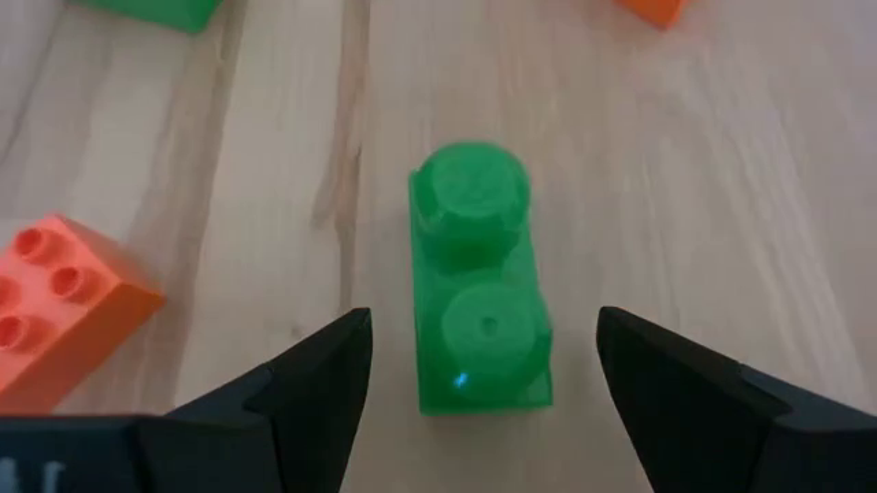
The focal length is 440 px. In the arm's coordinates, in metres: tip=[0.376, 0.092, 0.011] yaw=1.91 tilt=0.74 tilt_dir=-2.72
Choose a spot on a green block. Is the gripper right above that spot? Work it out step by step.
Green block: at (478, 286)
Going straight down, the gripper lands at: (482, 325)
Gap right in the image ~ -0.001 m
Gap up in the image ~ 0.003 m
Image right, in the arm's axes = (cos(yaw), sin(yaw)) = (cos(1.91), sin(1.91)) = (-0.333, 0.943)
Image up, in the arm's axes = (-sin(yaw), cos(yaw)) = (-0.943, -0.333)
Move = gap right * image right + gap up * image up = -0.001 * (-0.333, 0.943) + 0.003 * (-0.943, -0.333) = (-0.002, -0.002) m
Target = tip + move = (0.376, 0.092) + (-0.002, -0.002) = (0.374, 0.090) m
Distance to move = sqrt((-0.002)**2 + (-0.002)**2) = 0.003 m
Lined up (within 0.02 m)? 0.003 < 0.02, so yes
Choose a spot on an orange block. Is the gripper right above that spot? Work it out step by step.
Orange block: at (54, 308)
Going straight down, the gripper lands at: (482, 325)
Gap right in the image ~ -0.105 m
Gap up in the image ~ 0.003 m
Image right, in the arm's axes = (cos(yaw), sin(yaw)) = (cos(1.91), sin(1.91)) = (-0.333, 0.943)
Image up, in the arm's axes = (-sin(yaw), cos(yaw)) = (-0.943, -0.333)
Move = gap right * image right + gap up * image up = -0.105 * (-0.333, 0.943) + 0.003 * (-0.943, -0.333) = (0.032, -0.100) m
Target = tip + move = (0.376, 0.092) + (0.032, -0.100) = (0.408, -0.008) m
Distance to move = sqrt(0.032**2 + (-0.100)**2) = 0.105 m
Lined up (within 0.02 m)? 0.105 >= 0.02, so no
